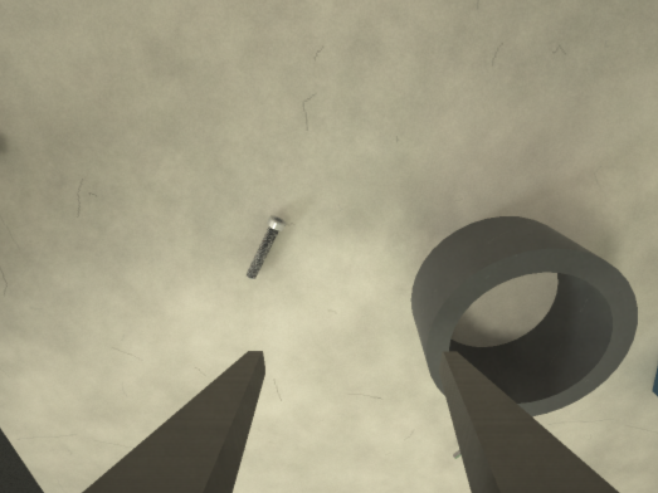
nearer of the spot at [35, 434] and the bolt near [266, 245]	the bolt near [266, 245]
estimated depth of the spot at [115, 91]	18 cm
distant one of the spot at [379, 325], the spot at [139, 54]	the spot at [379, 325]
